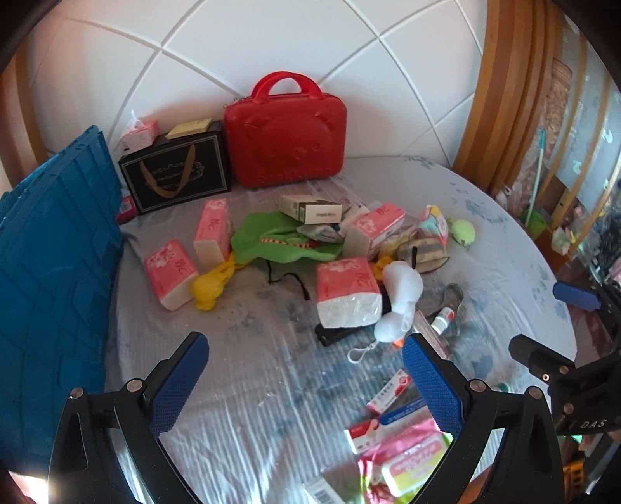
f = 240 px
Input: Could you check which is nearer to the camera, the spot at pixel <224, 153> or the spot at pixel <367, 333>?
Output: the spot at pixel <367, 333>
Input: Could you check which is nearer to the camera, the spot at pixel <342, 88> or the spot at pixel <158, 93>?
Output: the spot at pixel <158, 93>
Input: Could you check which is nearer to the camera, the spot at pixel <311, 298> or the spot at pixel <434, 426>?
Output: the spot at pixel <434, 426>
Input: 0.8 m — is the spot at pixel <261, 203> closer than that to the camera?
Output: yes
Input: How far off is the spot at pixel <311, 298> from the spot at pixel <367, 333>? In metres, please.
Output: 0.111 m
Input: Report the point-to-point distance between the spot at pixel <224, 153> and the spot at pixel <158, 93>. In metres, please.
Output: 0.277 m
